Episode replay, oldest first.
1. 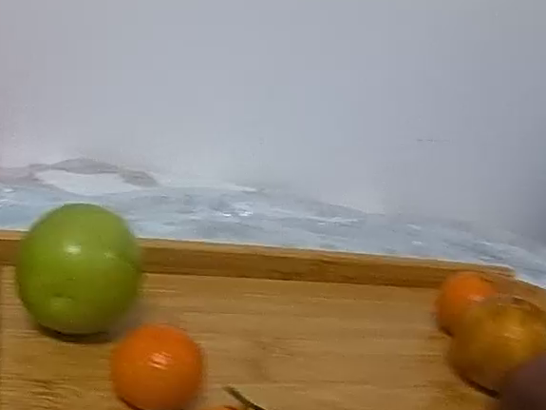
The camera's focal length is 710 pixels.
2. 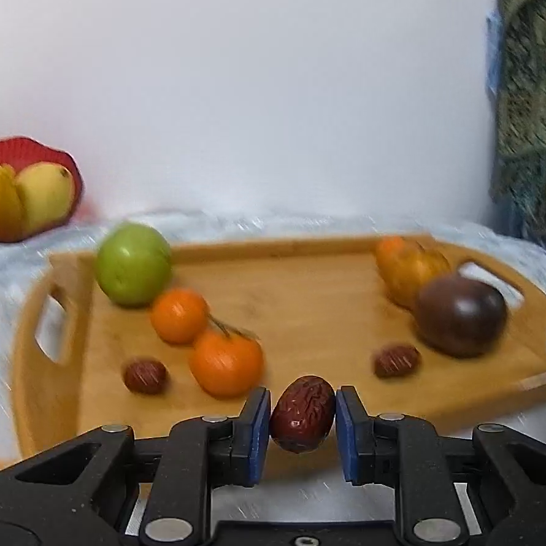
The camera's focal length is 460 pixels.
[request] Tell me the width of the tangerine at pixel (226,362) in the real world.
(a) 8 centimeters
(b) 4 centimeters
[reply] (b)
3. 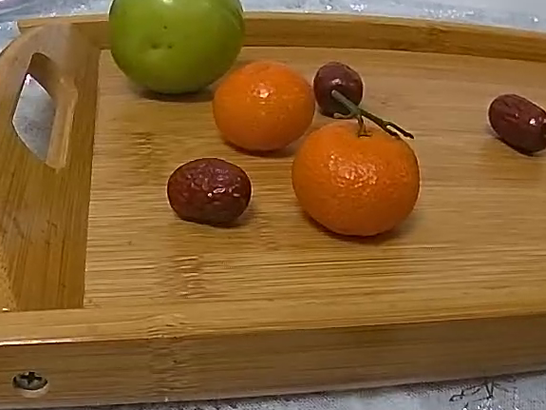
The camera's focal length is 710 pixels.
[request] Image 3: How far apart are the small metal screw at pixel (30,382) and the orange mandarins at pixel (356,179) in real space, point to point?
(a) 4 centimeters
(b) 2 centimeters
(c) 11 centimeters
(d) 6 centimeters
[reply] (c)
